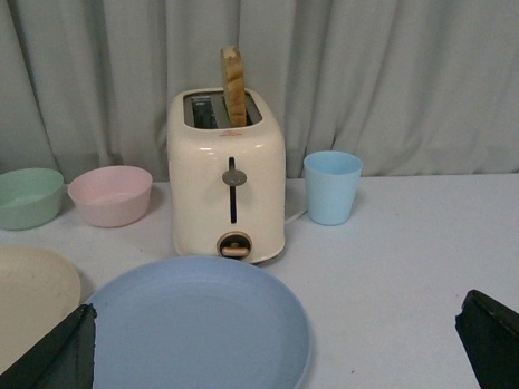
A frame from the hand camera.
The sideways and vertical offset from the gripper's axis to the blue plate @ (188, 348) is 4.2 centimetres to the left and 25.9 centimetres down.
The distance from the camera to the blue plate @ (188, 348) is 42.3 centimetres.
